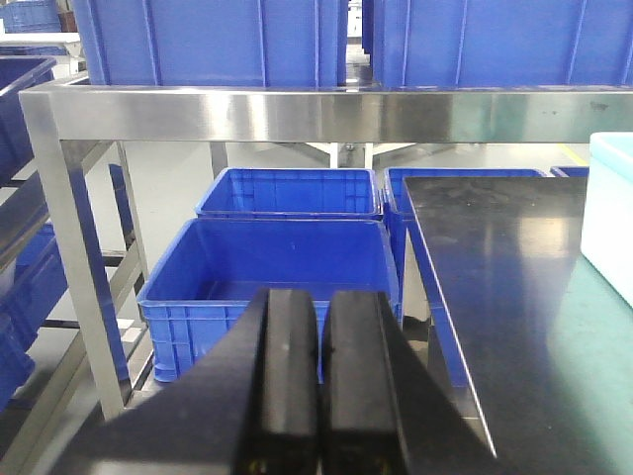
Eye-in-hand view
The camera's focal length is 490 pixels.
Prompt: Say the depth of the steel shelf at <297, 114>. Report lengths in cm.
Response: 56.8 centimetres.

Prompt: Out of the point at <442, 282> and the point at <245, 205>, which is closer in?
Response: The point at <442, 282>.

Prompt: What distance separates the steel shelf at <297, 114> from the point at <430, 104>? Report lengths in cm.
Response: 15.2 centimetres.

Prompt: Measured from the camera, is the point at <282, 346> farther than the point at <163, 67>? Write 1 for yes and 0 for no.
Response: 0

